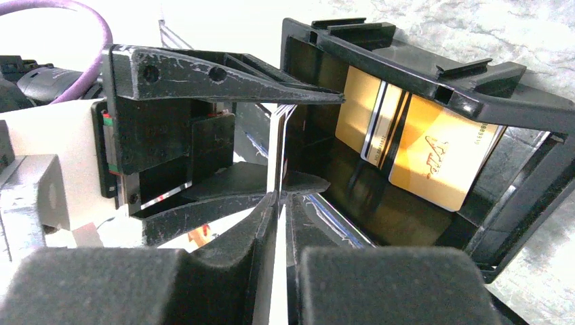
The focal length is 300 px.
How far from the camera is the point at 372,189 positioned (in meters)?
0.234

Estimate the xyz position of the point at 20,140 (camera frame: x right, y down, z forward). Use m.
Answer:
(-0.105, -0.008, 0.112)

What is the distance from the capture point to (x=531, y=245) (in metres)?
0.188

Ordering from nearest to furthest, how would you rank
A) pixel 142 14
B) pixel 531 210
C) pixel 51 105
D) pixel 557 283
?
pixel 51 105 → pixel 531 210 → pixel 557 283 → pixel 142 14

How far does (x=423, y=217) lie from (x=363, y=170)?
0.204ft

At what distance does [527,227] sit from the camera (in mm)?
156

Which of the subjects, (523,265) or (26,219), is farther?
(523,265)

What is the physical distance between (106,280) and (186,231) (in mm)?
148

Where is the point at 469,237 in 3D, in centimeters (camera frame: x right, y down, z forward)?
(12.2, 5.3, 20.1)

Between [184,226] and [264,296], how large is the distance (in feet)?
0.308

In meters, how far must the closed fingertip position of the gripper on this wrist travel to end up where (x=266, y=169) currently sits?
0.073

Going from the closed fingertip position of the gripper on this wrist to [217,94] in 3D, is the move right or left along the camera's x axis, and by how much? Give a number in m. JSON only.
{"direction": "left", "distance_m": 0.032}

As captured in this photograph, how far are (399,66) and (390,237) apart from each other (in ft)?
0.373

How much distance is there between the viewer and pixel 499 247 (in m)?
0.169

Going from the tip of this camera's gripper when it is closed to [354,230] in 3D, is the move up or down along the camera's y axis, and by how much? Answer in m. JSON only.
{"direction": "down", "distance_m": 0.029}

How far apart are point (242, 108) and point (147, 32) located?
42.0 centimetres

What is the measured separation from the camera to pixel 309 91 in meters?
0.169

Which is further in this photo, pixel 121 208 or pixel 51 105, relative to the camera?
pixel 121 208

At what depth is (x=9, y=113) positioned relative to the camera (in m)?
0.113

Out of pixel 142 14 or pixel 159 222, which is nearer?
pixel 159 222

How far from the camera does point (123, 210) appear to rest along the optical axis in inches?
6.09

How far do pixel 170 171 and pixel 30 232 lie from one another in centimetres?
8.4

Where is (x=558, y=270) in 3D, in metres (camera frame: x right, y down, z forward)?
(0.164, 0.068, 0.180)

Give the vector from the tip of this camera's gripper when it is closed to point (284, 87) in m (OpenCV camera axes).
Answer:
(0.001, -0.060, 0.015)

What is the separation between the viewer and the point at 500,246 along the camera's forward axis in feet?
0.553

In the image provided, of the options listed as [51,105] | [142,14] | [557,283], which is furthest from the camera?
[142,14]

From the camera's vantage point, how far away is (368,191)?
232mm
